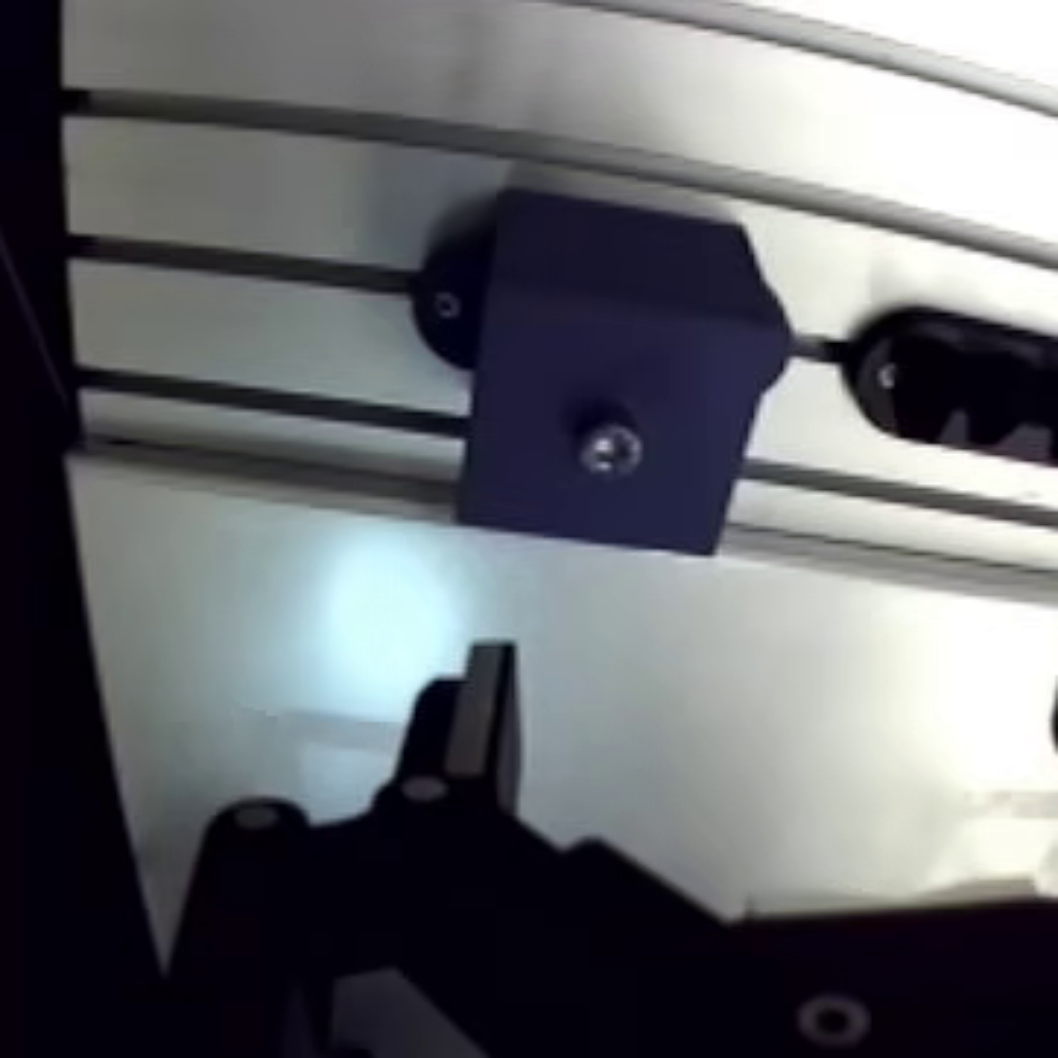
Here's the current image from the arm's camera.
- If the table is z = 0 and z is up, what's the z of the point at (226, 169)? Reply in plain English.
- Its height is 0.0 cm.
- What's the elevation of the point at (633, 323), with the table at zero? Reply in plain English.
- Its height is 6.7 cm.
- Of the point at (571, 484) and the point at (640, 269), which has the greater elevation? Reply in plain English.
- The point at (571, 484) is higher.
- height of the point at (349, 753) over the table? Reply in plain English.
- Its height is 0.0 cm.
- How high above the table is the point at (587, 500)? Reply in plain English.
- It's 6.6 cm up.
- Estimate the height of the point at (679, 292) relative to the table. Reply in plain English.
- Its height is 5.4 cm.
